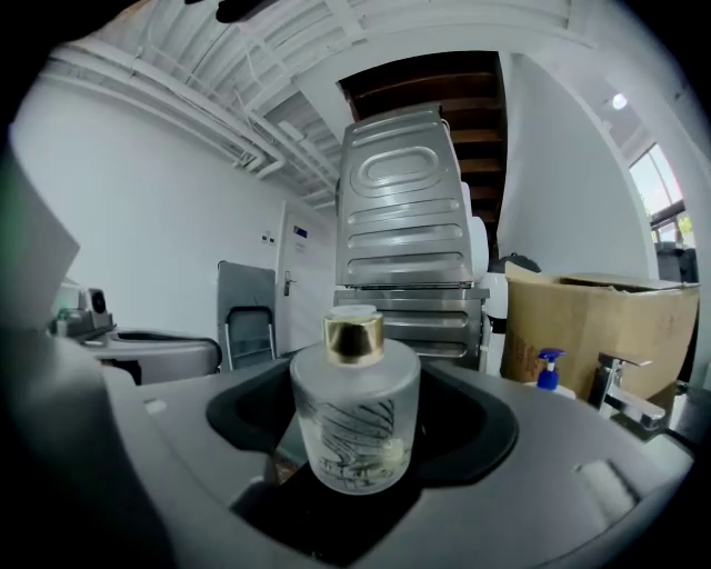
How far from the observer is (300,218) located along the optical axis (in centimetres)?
237.8

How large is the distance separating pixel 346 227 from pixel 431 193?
33.2cm

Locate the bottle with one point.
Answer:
(356,428)

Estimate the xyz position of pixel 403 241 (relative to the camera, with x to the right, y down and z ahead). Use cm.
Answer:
(15.3, -13.1, 53.1)

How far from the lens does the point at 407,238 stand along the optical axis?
1.732 ft

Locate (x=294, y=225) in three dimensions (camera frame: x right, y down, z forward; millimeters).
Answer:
(-909, -823, 2285)

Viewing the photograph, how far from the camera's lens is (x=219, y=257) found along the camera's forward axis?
1358 millimetres

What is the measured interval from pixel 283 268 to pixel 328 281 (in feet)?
3.298

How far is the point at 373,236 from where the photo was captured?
57.6 cm

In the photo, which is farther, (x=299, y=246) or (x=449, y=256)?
(x=299, y=246)

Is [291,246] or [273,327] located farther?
[291,246]

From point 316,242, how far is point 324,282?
2.330 feet

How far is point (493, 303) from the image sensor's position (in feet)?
2.937

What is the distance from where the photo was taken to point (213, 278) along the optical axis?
1309 millimetres

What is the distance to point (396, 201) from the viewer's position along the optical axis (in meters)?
0.550

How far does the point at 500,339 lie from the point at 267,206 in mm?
2606

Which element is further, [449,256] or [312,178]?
[312,178]

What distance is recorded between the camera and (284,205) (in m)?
2.092
